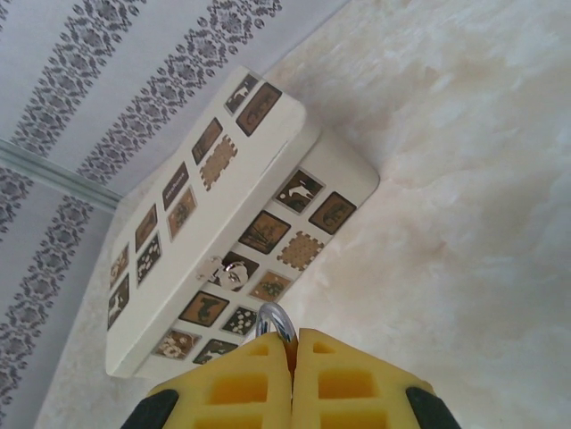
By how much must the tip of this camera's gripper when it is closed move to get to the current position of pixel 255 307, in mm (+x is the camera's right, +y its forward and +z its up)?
(-24, 182, -34)

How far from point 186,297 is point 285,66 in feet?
1.135

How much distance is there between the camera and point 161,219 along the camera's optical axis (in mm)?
310

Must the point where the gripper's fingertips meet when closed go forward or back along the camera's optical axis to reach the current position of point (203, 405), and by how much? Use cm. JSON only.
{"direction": "back", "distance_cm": 3.4}

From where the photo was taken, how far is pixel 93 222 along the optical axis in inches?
33.23

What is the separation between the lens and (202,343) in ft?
0.901

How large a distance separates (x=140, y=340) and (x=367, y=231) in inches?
6.99

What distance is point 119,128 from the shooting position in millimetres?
689

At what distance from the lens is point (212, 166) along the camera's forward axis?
10.72 inches

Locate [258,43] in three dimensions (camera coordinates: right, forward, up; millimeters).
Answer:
(-40, 515, 258)

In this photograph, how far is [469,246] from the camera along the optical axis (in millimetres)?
191

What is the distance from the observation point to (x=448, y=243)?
0.658 feet

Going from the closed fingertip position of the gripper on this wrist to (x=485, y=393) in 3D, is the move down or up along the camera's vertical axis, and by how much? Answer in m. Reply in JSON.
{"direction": "down", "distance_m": 0.044}

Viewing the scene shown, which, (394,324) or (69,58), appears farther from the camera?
(69,58)

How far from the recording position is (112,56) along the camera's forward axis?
0.556m

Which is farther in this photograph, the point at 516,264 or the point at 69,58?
the point at 69,58

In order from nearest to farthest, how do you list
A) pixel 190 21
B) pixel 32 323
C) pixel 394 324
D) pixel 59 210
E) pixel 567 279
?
pixel 567 279
pixel 394 324
pixel 190 21
pixel 32 323
pixel 59 210

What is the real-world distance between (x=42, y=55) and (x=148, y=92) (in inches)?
6.61

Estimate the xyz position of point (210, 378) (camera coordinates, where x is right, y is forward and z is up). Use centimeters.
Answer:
(-1.5, 6.8, -3.1)

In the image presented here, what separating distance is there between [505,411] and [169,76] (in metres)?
0.606

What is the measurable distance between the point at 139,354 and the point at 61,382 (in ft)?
1.535

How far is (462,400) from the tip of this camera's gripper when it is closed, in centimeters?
11.9

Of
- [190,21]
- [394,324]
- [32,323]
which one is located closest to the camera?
[394,324]

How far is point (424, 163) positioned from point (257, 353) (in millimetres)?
198

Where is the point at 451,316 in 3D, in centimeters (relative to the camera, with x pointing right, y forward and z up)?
(8.6, 18.2, -5.1)

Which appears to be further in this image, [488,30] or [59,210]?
[59,210]

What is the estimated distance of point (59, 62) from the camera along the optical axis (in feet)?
1.875
